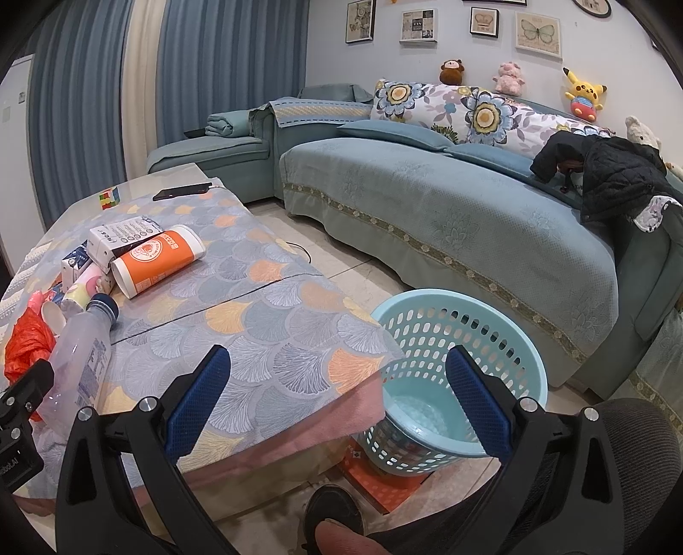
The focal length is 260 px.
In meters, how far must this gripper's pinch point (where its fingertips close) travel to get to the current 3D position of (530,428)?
0.094

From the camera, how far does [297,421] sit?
0.544 feet

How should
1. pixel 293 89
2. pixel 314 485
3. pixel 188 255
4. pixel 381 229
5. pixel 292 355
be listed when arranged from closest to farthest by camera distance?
pixel 292 355 → pixel 188 255 → pixel 314 485 → pixel 381 229 → pixel 293 89

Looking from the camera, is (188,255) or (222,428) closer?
(222,428)

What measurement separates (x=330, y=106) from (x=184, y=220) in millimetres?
1256

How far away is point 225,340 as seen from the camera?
0.717 ft

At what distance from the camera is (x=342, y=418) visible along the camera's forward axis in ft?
0.623

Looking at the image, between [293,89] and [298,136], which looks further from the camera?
[293,89]

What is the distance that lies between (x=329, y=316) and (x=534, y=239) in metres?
0.576

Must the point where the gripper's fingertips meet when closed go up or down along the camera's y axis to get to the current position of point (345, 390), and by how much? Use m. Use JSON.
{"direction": "down", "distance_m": 0.050}

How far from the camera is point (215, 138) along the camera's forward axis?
1.398 metres

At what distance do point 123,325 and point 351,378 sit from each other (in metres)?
0.252

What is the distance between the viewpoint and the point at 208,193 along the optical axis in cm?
56.7

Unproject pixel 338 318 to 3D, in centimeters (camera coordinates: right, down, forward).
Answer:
(-0.3, 3.8, 25.0)

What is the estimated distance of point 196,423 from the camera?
7.1 centimetres

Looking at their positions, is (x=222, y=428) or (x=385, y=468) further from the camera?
(x=385, y=468)

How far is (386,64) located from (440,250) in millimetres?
1649

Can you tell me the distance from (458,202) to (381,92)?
113.6 cm

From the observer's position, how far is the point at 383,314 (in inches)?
14.54

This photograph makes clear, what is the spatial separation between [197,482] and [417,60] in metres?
2.084

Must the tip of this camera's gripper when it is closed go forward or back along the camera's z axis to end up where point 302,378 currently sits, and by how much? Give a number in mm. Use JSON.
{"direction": "forward", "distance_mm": 65}

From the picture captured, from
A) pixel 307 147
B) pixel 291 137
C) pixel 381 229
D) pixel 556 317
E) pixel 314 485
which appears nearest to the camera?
pixel 314 485

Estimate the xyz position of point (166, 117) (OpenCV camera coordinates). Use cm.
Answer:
(-149.5, -136.6, 155.0)

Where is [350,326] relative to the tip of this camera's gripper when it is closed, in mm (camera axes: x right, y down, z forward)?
(7, 9, 113)

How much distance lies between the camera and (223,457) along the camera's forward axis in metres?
0.134

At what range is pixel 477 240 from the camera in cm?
65.9

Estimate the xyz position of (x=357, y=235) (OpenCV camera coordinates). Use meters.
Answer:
(0.064, -0.170, 1.042)
